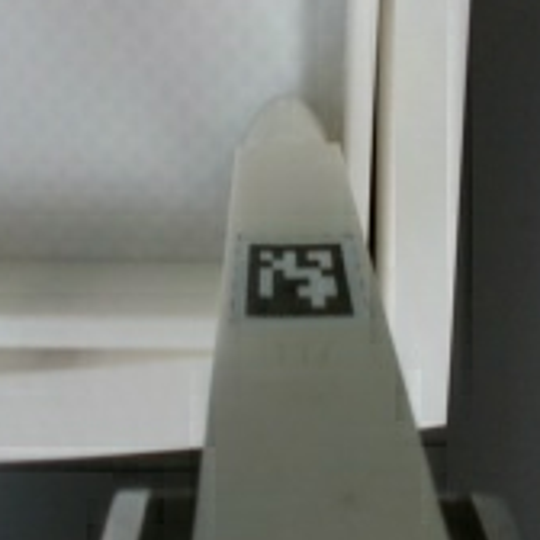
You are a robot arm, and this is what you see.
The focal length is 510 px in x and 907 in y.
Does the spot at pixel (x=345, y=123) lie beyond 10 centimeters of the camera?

Yes

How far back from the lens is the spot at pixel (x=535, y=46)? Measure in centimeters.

That's 17.4 centimeters.

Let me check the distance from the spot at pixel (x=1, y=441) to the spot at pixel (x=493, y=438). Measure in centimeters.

It comes to 19.1 centimeters.

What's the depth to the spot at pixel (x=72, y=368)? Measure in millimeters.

Approximately 178 millimeters.

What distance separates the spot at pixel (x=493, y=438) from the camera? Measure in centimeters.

Looks like 21.1 centimeters.

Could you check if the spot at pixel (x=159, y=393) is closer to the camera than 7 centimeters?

No

